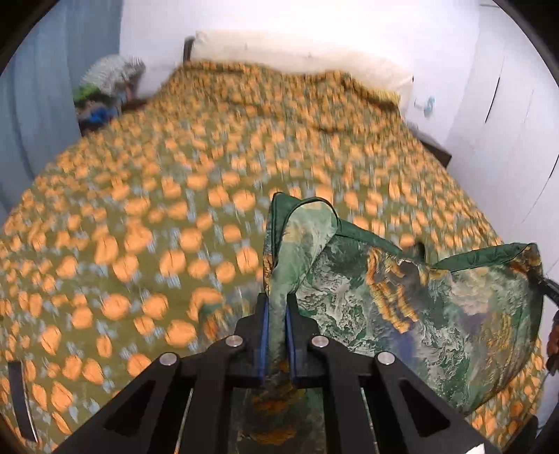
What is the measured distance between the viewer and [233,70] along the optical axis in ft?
3.30

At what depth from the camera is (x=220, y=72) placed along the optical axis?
1.00m

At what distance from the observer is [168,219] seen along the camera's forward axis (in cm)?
33.9

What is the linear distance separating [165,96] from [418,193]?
1389 mm

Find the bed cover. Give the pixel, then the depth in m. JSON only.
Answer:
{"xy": [157, 216], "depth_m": 0.341}

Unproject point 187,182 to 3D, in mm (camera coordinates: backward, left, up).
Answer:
(-416, 189, 122)

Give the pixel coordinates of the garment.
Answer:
(401,314)

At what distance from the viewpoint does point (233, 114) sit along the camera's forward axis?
2.630ft

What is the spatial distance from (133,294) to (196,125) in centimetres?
67.3

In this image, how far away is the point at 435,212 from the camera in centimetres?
49.9

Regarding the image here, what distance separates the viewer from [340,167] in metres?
0.57

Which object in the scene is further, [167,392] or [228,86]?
[228,86]

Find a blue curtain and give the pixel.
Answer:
(38, 104)

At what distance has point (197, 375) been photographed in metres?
0.06

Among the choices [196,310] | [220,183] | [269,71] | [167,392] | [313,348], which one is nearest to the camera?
[167,392]

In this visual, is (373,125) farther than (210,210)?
Yes

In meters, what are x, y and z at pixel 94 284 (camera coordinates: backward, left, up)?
(-0.238, 0.281, -0.068)

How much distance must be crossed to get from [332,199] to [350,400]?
1.440 feet

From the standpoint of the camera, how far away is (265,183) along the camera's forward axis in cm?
42.7

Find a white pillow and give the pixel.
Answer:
(296,52)

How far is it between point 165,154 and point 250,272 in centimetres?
43.8
